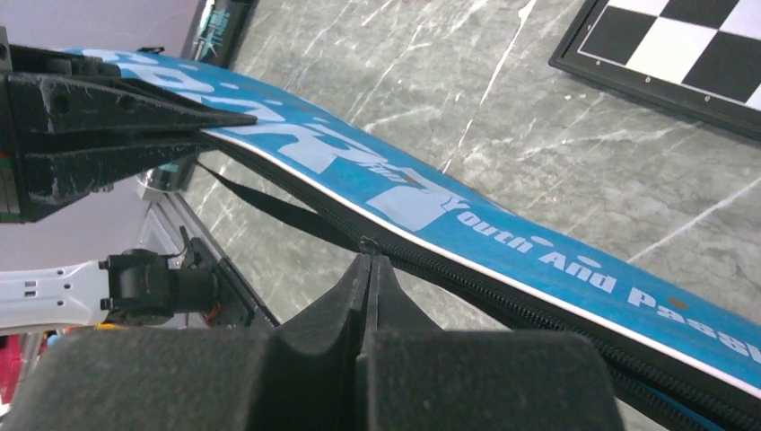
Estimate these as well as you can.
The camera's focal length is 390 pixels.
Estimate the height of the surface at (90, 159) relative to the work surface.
It's 10.4 in up.

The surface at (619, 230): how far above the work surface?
It's 0.0 in up.

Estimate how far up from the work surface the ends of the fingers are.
I'd estimate 7.9 in.

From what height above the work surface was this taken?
It's 12.5 in up.

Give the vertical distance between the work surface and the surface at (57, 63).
Its height is 10.8 in.

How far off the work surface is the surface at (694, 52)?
It's 0.8 in up.

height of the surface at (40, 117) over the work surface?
It's 11.2 in up.

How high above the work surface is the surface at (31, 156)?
It's 11.2 in up.

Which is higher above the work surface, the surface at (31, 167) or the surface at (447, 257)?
It's the surface at (31, 167).

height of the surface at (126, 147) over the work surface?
It's 9.8 in up.

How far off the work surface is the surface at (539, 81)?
It's 0.0 in up.

